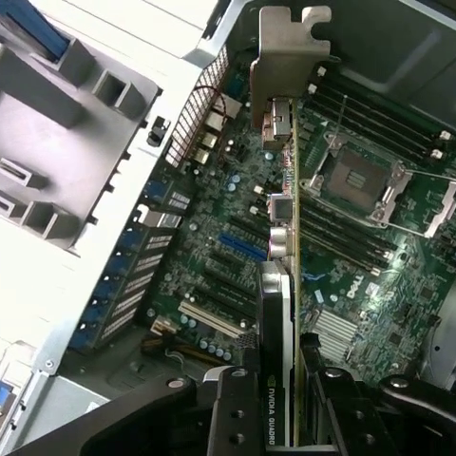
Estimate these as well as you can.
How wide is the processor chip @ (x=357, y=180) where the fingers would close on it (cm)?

5.6 cm

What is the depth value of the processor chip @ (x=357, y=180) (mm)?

392 mm

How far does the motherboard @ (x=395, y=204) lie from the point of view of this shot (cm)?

38.2 cm

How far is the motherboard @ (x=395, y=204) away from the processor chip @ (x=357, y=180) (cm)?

4.6 cm

